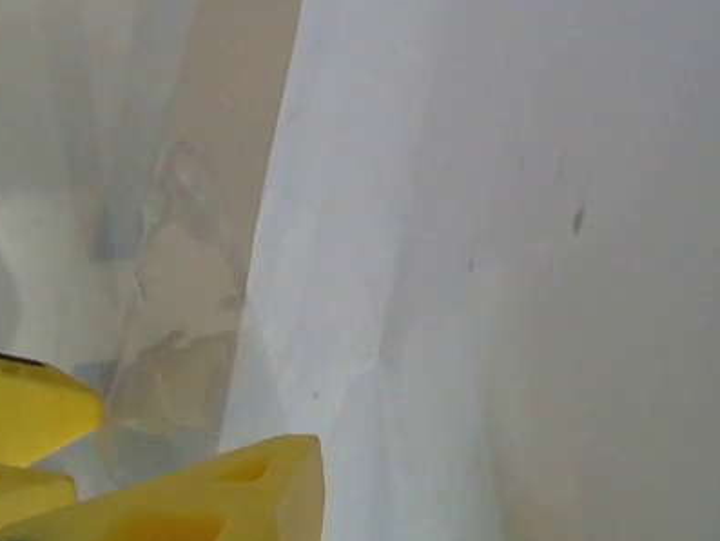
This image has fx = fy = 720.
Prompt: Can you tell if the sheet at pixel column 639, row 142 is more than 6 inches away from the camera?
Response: No.

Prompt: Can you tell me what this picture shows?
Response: It's a close-up of a pale, slightly creased white sheet-like surface with a few dark marks, beside a tan strip and some see-through material, with yellow gripper parts at the lower left.

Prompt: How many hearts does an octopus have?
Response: An octopus has three hearts.

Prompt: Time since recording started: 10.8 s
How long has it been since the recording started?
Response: 10.8 seconds

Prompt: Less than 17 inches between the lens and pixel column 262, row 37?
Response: Yes.

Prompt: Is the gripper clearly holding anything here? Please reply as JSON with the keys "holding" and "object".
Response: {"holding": false, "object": null}

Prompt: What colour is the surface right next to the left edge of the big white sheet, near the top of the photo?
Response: Tan or light brown

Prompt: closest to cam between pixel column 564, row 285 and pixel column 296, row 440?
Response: Pixel column 296, row 440.

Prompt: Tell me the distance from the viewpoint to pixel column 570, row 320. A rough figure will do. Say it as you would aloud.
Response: Six inches.

